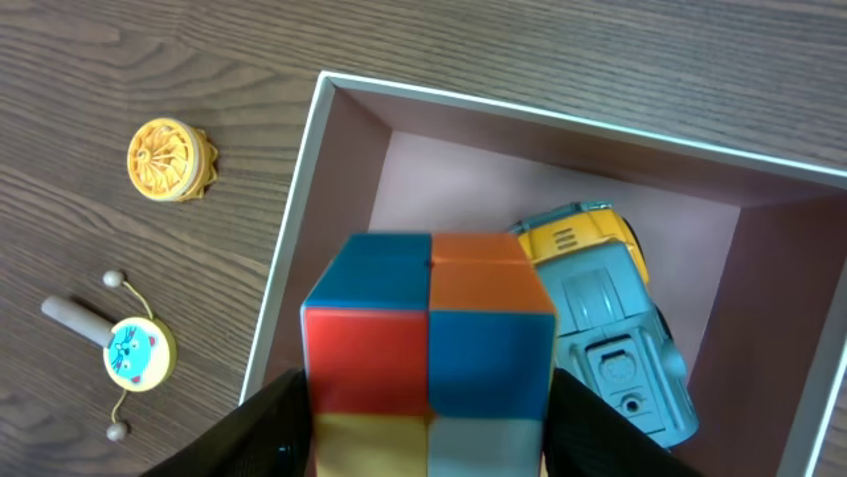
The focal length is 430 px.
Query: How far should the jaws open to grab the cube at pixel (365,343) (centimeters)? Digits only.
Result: 2.4
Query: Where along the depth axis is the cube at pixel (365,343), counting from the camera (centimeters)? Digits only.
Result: 8.6
